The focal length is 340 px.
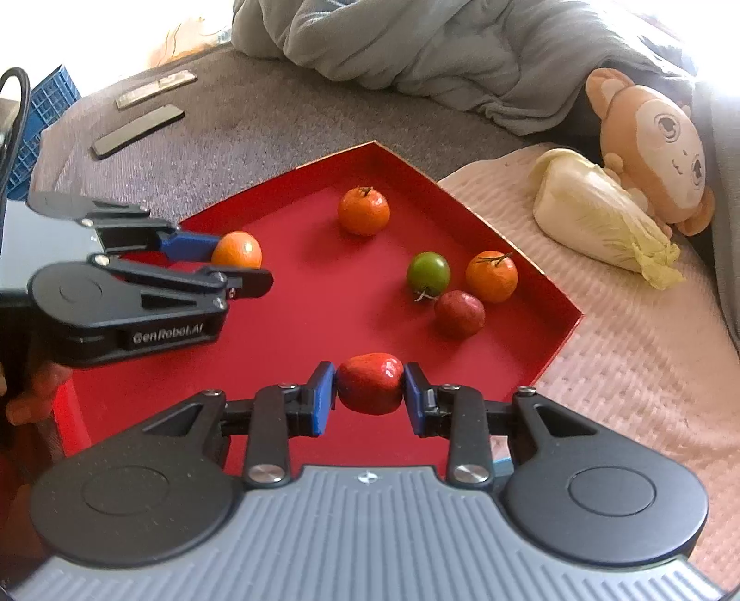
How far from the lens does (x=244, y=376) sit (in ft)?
0.670

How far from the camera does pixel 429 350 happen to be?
0.226 meters

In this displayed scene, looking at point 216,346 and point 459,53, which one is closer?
point 216,346

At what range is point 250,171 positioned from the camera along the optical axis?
1.071 ft

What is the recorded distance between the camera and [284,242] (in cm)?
26.7

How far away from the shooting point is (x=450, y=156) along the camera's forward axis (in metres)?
0.370

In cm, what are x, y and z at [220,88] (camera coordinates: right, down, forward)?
(-24.9, -33.8, 47.2)

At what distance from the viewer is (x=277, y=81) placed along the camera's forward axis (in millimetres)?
484

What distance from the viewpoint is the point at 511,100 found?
40.8 centimetres

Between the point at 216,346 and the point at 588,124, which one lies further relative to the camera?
the point at 588,124

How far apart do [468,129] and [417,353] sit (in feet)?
1.099

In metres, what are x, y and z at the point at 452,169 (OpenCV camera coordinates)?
(0.092, -0.131, 0.354)

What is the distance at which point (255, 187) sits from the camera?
25.6cm

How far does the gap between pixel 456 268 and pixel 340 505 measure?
23.4cm

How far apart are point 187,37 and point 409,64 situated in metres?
1.415

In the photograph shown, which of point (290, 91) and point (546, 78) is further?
point (290, 91)

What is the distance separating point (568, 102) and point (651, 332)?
12.30 inches

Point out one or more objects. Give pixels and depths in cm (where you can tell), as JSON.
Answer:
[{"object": "tray", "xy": [555, 342]}, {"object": "orange", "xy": [237, 250], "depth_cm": 19.9}, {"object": "glossy red fruit", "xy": [369, 383], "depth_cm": 12.9}]
